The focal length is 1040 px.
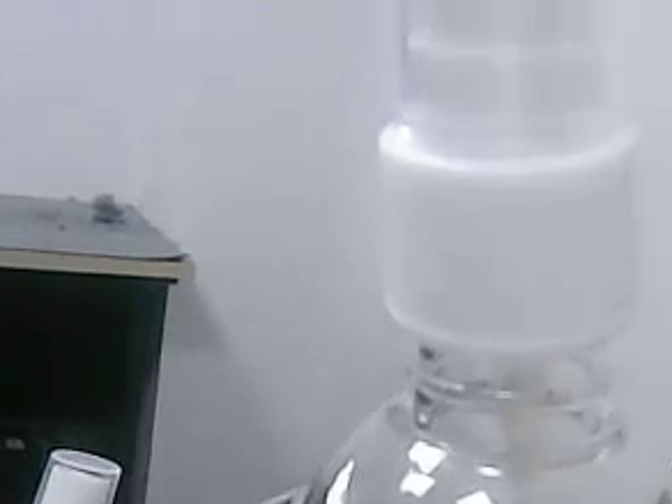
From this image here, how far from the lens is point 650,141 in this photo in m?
1.04

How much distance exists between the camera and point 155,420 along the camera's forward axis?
207.3 centimetres

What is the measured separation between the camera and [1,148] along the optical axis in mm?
2150

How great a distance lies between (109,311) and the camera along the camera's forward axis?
6.379 ft

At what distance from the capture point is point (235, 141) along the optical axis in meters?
2.05

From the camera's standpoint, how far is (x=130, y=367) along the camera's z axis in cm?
197.6

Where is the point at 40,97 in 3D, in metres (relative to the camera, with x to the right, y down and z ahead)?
(-0.566, -0.295, 2.140)

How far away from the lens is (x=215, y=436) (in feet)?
6.49

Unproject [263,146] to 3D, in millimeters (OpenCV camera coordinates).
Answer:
(-130, -192, 1949)

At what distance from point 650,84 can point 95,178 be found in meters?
1.38

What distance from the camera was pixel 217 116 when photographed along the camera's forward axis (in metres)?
2.13

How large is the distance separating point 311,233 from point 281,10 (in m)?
0.43

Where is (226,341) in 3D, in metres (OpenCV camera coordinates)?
(-0.202, 0.168, 1.971)

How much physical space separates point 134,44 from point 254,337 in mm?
657

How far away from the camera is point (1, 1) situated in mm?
2101

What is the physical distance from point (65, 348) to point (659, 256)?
1248 millimetres

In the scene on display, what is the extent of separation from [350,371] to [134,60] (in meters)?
0.88
